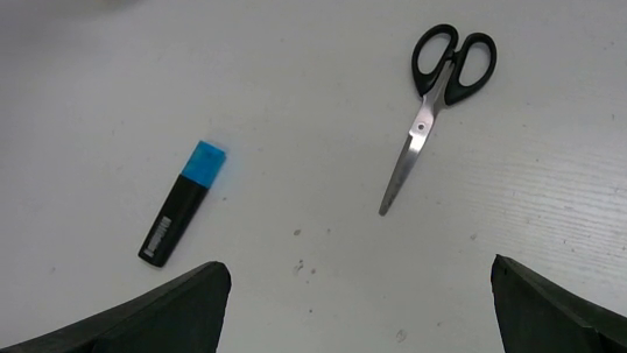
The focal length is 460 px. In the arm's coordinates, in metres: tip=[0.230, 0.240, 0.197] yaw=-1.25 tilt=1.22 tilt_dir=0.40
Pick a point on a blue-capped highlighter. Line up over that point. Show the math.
Blue-capped highlighter: pixel (183, 203)
Going straight down, the gripper lands at: (426, 321)
Error right in the image ≈ -0.182 m
Error up in the image ≈ 0.095 m
Image right, in the arm's axes = (cos(yaw), sin(yaw)) = (cos(-1.25), sin(-1.25)) = (0.315, -0.949)
Image up, in the arm's axes = (-sin(yaw), cos(yaw)) = (0.949, 0.315)
Move = error right * image right + error up * image up = -0.182 * (0.315, -0.949) + 0.095 * (0.949, 0.315) = (0.033, 0.203) m
Goal = tip + move = (0.230, 0.240) + (0.033, 0.203) = (0.263, 0.443) m
Distance to move = sqrt(0.033^2 + 0.203^2) = 0.206 m
Lined up before moving (within 0.02 m)? 0.206 >= 0.02, so no
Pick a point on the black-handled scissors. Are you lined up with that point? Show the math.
Black-handled scissors: pixel (434, 91)
Going straight down, the gripper lands at: (426, 321)
Error right in the image ≈ 0.016 m
Error up in the image ≈ 0.170 m
Image right, in the arm's axes = (cos(yaw), sin(yaw)) = (cos(-1.25), sin(-1.25)) = (0.315, -0.949)
Image up, in the arm's axes = (-sin(yaw), cos(yaw)) = (0.949, 0.315)
Move = error right * image right + error up * image up = 0.016 * (0.315, -0.949) + 0.170 * (0.949, 0.315) = (0.166, 0.038) m
Goal = tip + move = (0.230, 0.240) + (0.166, 0.038) = (0.396, 0.278) m
Distance to move = sqrt(0.166^2 + 0.038^2) = 0.170 m
Lined up (within 0.02 m)? 0.170 >= 0.02, so no
